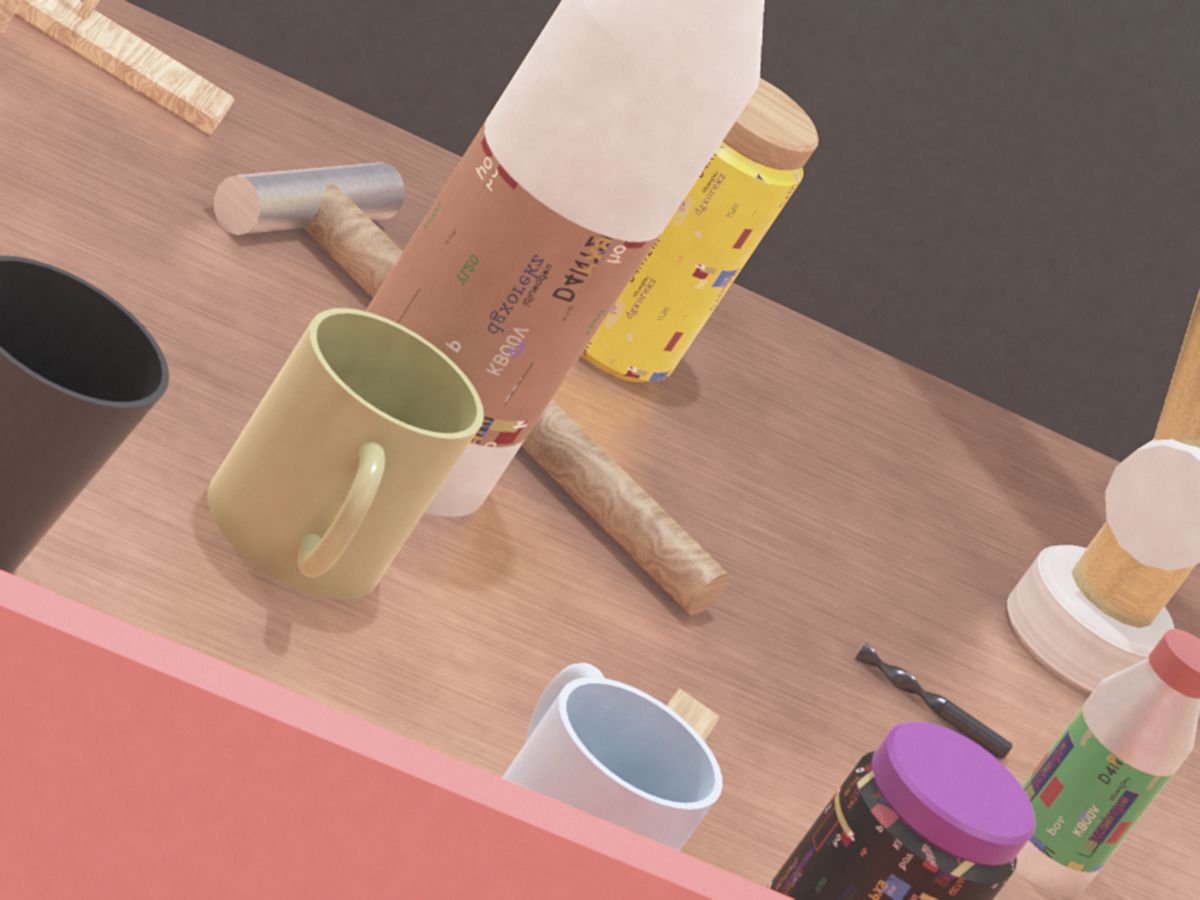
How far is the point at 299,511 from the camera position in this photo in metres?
1.944

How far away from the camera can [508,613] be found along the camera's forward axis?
6.684ft

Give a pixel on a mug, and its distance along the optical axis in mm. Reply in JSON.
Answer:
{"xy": [344, 454], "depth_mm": 1930}

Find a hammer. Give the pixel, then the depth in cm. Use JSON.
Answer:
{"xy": [553, 438], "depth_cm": 214.2}

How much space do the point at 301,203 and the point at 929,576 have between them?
35.1 cm

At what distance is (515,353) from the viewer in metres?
2.027

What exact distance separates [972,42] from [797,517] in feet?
1.630

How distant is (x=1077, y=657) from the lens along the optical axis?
7.407ft

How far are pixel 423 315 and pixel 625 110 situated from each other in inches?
5.23

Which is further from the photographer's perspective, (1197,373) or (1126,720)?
(1197,373)

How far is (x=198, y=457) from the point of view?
2003mm

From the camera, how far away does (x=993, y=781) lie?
189.6cm

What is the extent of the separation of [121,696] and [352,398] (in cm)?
36.0

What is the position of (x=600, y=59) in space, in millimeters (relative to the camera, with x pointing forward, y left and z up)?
(1967, 0, 160)

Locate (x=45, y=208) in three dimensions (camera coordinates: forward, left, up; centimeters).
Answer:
(210.3, 24.2, 10.6)

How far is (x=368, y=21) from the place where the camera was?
2.625 m

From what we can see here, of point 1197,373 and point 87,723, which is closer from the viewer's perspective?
point 87,723

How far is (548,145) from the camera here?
1986mm

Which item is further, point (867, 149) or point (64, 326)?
point (867, 149)
